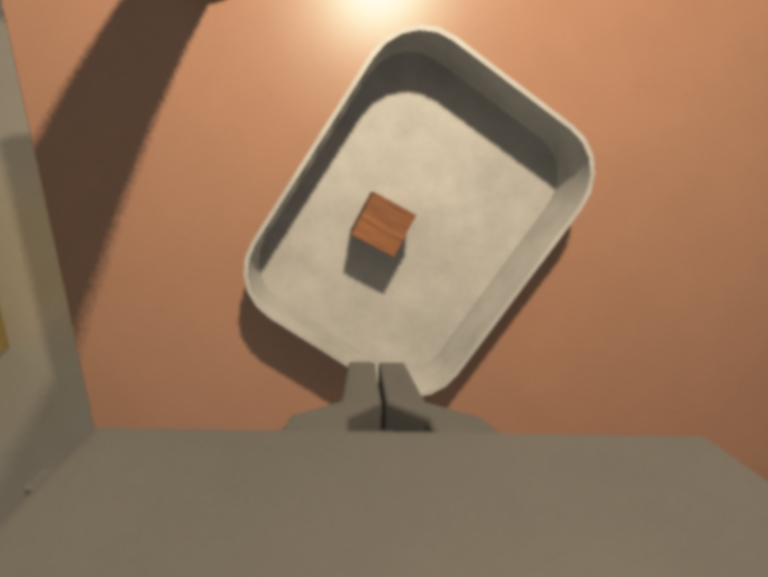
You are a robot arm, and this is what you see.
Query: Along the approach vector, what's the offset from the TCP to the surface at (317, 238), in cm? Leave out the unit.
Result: 34.5
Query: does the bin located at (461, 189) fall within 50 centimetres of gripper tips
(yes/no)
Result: Yes.
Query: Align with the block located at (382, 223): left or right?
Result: right
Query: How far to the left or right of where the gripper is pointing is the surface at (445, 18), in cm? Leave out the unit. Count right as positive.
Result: +8.4
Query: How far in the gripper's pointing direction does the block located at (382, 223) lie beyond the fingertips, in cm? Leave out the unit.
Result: 29.6
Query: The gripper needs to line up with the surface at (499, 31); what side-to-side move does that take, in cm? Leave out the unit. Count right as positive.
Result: +13.5
